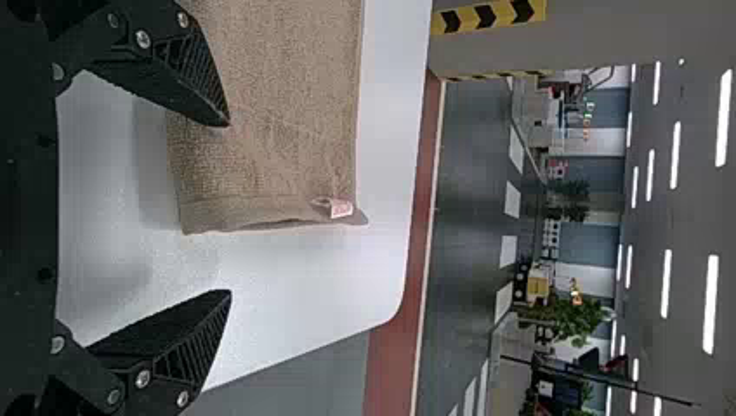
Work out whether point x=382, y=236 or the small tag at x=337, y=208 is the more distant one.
point x=382, y=236
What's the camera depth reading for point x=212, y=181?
211 millimetres
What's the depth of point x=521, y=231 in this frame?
8345 millimetres
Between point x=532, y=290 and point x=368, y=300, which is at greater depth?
point x=532, y=290
